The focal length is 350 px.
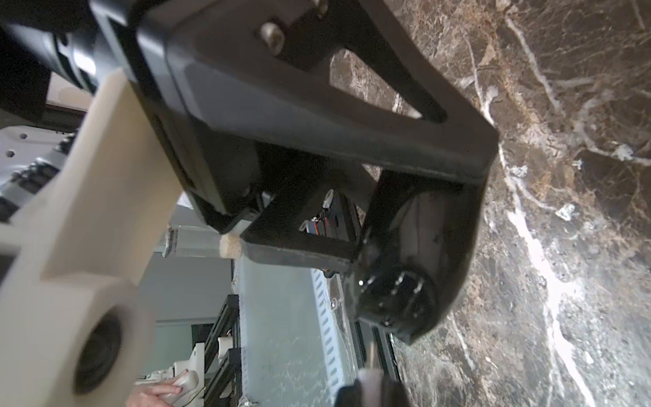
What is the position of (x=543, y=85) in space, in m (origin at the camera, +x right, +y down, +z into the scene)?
(0.135, -0.068, 0.201)

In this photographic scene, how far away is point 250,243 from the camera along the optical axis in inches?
5.76

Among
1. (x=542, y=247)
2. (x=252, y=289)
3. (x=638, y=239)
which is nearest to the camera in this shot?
(x=638, y=239)

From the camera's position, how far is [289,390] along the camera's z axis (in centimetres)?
50.8

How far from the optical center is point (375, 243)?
0.093 meters

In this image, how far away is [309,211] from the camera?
0.157 metres

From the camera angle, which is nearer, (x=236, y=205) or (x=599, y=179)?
(x=236, y=205)

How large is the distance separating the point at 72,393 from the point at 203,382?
96.7 cm

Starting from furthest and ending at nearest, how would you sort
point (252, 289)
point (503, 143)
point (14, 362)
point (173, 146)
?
point (252, 289) > point (503, 143) > point (173, 146) > point (14, 362)

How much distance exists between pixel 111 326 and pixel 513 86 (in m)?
0.241

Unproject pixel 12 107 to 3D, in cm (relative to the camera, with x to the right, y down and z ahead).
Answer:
(-13.7, -4.0, 17.7)

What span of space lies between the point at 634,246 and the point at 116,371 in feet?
0.686

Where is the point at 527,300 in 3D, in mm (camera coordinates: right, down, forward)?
(122, 54, 196)

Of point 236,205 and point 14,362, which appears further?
point 236,205

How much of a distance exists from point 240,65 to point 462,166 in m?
0.059

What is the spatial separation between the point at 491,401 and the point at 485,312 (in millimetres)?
52

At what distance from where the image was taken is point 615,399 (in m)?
0.150

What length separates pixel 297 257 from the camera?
14.7 centimetres

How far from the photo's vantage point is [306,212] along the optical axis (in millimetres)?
157

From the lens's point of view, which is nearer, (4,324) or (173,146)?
(4,324)

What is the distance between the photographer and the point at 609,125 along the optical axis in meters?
0.164

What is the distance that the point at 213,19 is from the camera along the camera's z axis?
0.088 meters

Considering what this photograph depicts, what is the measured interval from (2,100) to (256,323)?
57.2cm
